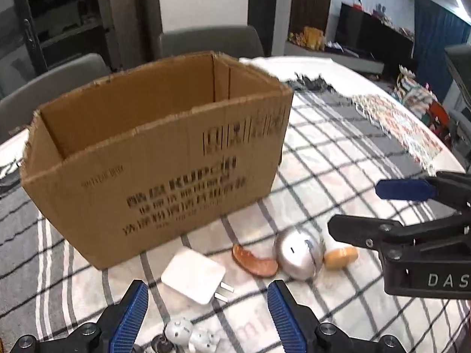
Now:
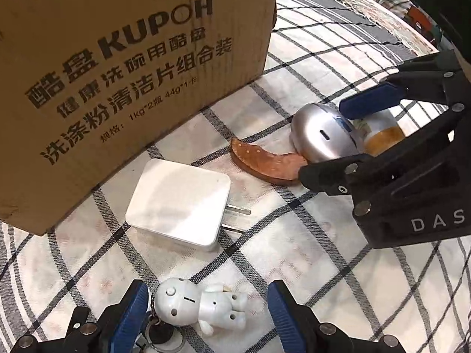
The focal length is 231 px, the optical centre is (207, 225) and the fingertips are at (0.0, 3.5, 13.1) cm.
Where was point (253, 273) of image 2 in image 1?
[227, 326]
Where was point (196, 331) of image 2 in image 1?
[185, 351]
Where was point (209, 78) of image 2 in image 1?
[229, 200]
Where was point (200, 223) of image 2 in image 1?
[203, 289]
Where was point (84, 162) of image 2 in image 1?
[143, 237]
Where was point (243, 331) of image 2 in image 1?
out of view
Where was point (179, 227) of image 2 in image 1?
[189, 289]
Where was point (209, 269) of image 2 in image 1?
[202, 318]
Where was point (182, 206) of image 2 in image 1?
[195, 277]
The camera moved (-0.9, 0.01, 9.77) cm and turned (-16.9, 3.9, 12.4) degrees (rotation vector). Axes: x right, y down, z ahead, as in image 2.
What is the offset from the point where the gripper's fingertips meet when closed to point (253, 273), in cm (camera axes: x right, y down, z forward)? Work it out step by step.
Match in image 1: (227, 326)
Lens distortion: too large to triangulate
Depth by eye ≈ 13.8 cm
Right of the camera = (x - centre x) × depth / focal length = (253 - 207) × 13.8 / 231 = 2.7 cm
Down from the camera = (y - centre y) × depth / focal length = (273 - 225) × 13.8 / 231 = 2.9 cm
From the fingertips = (right, down, depth) - fingertips = (2.7, 2.9, 13.8) - (0.0, 3.5, 13.1) = (2.7, -0.6, 0.7) cm
Would closing now pinch that exact spot? maybe
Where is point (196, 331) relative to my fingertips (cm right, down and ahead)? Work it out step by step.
Match in image 1: (185, 351)
Lens distortion: too large to triangulate
Depth by eye ≈ 13.1 cm
Right of the camera ≈ -0.7 cm
Down from the camera ≈ 6.5 cm
From the fingertips = (right, down, depth) - fingertips = (-0.7, 6.5, 13.1) - (0.0, 3.5, 13.1) = (-0.7, 3.0, 0.0) cm
Would closing now pinch that exact spot? no
